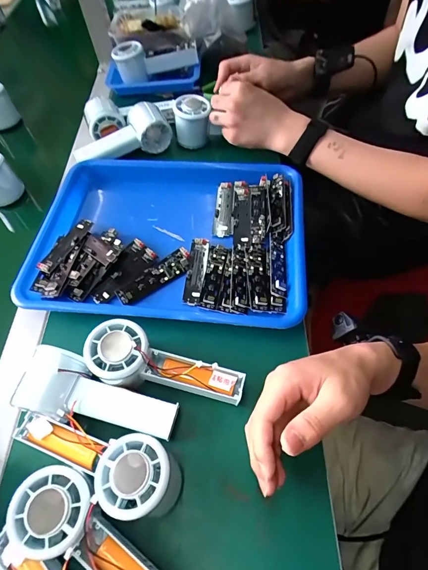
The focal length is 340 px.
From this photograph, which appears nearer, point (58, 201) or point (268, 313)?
point (268, 313)

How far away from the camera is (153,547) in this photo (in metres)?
0.279

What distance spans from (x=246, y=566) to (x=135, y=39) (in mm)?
770

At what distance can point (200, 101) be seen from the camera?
0.515m

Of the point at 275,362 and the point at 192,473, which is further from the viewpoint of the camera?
the point at 275,362

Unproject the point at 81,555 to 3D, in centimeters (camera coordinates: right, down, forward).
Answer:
(-9.8, 20.1, 25.4)

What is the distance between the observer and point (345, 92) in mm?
617

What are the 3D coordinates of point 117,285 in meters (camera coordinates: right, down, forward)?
(-0.124, 0.000, 0.441)

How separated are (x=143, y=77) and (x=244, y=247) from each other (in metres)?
0.428

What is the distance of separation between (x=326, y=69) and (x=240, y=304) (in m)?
0.427

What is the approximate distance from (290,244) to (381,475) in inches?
12.03

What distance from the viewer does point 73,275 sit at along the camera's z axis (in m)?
0.402

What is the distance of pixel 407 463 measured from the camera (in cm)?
42.8

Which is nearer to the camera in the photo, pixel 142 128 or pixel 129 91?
pixel 142 128

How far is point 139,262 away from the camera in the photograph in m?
0.435

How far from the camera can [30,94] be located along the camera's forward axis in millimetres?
1502

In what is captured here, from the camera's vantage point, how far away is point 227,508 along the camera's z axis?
29.9 cm

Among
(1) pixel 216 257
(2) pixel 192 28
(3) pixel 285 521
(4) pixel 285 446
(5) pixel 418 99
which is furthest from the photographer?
(2) pixel 192 28

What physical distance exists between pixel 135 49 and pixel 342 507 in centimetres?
77.7

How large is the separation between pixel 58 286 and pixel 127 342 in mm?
135

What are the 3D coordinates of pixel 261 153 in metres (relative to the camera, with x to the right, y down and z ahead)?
(0.071, -0.195, 0.508)

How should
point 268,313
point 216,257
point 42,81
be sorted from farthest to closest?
point 42,81 > point 216,257 > point 268,313

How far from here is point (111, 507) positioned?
25.0 centimetres
